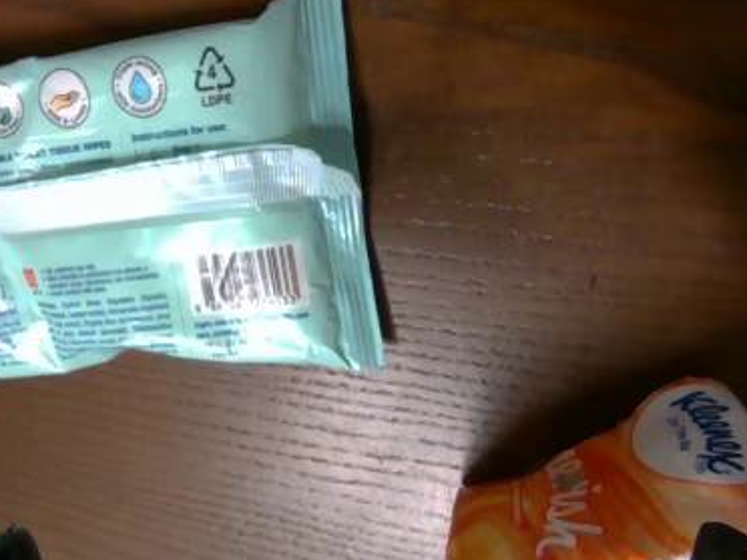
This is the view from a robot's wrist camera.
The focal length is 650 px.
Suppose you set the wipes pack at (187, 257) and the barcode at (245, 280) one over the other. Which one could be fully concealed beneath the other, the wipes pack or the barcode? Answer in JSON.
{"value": "the barcode"}
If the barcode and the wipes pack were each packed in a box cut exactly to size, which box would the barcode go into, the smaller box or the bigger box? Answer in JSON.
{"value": "the smaller box"}
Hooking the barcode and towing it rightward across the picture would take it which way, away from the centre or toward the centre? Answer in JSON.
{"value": "toward the centre"}
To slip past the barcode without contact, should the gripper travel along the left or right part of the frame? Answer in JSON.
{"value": "right"}
